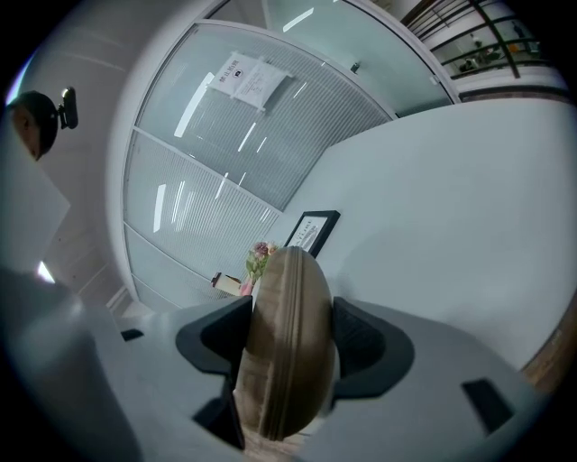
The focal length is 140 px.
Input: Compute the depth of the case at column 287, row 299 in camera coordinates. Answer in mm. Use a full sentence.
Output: The z-distance from the camera to the case at column 287, row 299 is 79 mm.
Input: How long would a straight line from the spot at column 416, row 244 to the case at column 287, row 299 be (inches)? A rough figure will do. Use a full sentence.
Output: Measured point to point, the spot at column 416, row 244 and the case at column 287, row 299 are 5 in apart.
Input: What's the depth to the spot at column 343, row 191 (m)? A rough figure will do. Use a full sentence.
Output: The spot at column 343, row 191 is at a depth of 0.29 m.
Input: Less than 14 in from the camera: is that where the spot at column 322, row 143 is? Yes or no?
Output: No.
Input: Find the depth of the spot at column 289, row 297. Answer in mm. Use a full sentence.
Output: The z-distance from the camera to the spot at column 289, row 297 is 80 mm.
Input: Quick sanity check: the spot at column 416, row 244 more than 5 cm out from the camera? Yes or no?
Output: Yes.
